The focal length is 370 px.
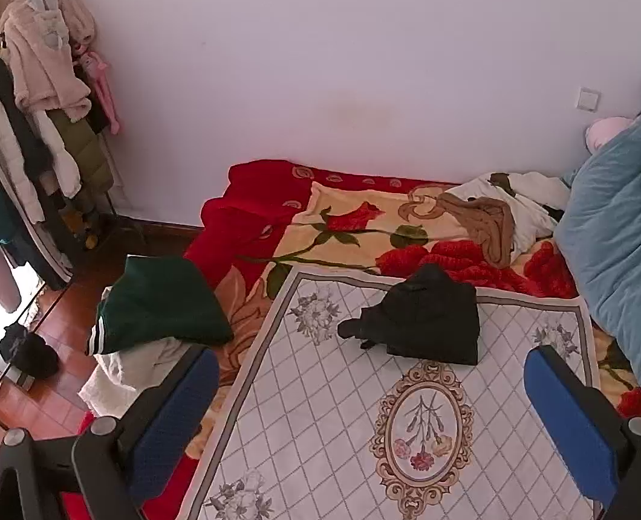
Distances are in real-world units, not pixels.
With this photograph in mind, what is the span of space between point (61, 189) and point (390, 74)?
1.418 m

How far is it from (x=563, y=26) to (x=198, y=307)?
1.487m

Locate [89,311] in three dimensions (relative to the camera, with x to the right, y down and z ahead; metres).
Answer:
(-1.294, 0.302, 1.741)

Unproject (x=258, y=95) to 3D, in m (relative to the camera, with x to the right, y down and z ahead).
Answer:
(-0.267, -0.660, 1.376)

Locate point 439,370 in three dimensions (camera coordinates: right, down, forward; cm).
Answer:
(26.4, 25.6, 77.9)

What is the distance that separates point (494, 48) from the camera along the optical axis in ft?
3.386

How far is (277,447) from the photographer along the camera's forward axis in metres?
0.686

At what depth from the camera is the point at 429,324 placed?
2.673ft

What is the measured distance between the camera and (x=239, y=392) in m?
0.781

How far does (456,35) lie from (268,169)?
88.8 cm

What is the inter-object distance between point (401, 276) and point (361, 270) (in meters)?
0.112

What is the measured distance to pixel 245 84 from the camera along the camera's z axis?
1.353m

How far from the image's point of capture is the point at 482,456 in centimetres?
61.9

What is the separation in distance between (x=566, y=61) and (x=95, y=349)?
5.562ft

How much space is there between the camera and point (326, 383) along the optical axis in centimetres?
78.7

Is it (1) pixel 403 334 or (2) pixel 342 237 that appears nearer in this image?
(1) pixel 403 334

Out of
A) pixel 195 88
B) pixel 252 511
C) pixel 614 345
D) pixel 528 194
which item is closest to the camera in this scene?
pixel 252 511

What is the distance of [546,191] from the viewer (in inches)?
42.58

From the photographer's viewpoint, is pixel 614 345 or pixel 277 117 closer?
pixel 614 345

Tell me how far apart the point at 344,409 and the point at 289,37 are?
4.079 ft

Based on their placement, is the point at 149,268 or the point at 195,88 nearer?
the point at 149,268

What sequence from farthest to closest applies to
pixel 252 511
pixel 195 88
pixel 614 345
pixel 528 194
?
1. pixel 195 88
2. pixel 528 194
3. pixel 614 345
4. pixel 252 511

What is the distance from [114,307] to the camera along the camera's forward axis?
2.464 ft
